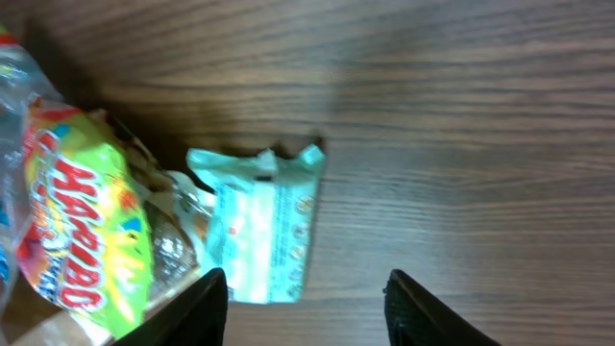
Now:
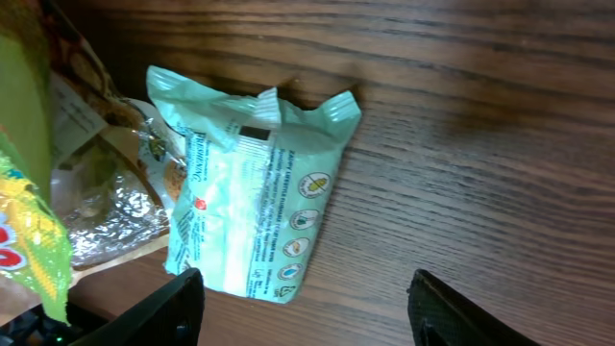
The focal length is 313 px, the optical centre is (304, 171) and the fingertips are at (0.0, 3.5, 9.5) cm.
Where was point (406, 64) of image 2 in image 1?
[344, 125]
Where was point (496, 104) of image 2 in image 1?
[396, 139]
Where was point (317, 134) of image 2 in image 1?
[301, 173]
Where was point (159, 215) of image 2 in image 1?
[190, 254]
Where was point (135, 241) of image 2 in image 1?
[172, 279]
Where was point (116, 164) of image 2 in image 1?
[157, 220]
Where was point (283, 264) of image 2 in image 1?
[291, 267]
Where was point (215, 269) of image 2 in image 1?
[245, 280]
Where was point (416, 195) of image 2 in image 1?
[368, 201]
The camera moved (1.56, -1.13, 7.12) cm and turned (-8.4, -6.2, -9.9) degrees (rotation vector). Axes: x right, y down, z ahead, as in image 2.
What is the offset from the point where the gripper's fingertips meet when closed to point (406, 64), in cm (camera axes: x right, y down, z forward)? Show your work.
Match in image 1: (344, 125)
Lens distortion: small
Corrected for the turn = (344, 125) rotated by (8.4, 6.2, 9.9) degrees = (393, 87)
Parallax in y = 87 - 64 = 23 px
Pixels from centre = 87 - 171 = -84 px
Depth = (focal length * move down - pixels from centre * move ahead) / parallax = (313 * (-1.13) - (-84) * 7.12) / 23 = (-353.69 - (-598.08)) / 23 = 244.39 / 23 = 10.6 cm
Right of the camera = (x - centre x) * depth / focal length = (406 - 304) * 10.6 / 313 = 3.5 cm
Down from the camera = (y - centre y) * depth / focal length = (64 - 171) * 10.6 / 313 = -3.6 cm
From the fingertips = (right, down, depth) - fingertips = (3.5, -3.6, 10.6) - (0.0, 3.5, 9.5) = (3.5, -7.1, 1.1) cm
Between the fingers? no
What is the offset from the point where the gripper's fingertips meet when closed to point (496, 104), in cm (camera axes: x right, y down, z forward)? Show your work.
Match in image 1: (396, 139)
Lens distortion: small
Corrected for the turn = (396, 139) rotated by (8.4, 6.2, 9.9) degrees = (445, 110)
Parallax in x = 445 - 496 = -51 px
Pixels from centre = 445 - 304 = 141 px
Depth = (focal length * move right - pixels from centre * move ahead) / parallax = (313 * 1.56 - 141 * 7.12) / (-51) = (488.28 - 1003.92) / (-51) = -515.64 / (-51) = 10.1 cm
Right of the camera = (x - centre x) * depth / focal length = (496 - 304) * 10.1 / 313 = 6.2 cm
Down from the camera = (y - centre y) * depth / focal length = (104 - 171) * 10.1 / 313 = -2.2 cm
From the fingertips = (right, down, depth) - fingertips = (6.2, -2.2, 10.1) - (0.0, 3.5, 9.5) = (6.2, -5.7, 0.6) cm
Between the fingers? no
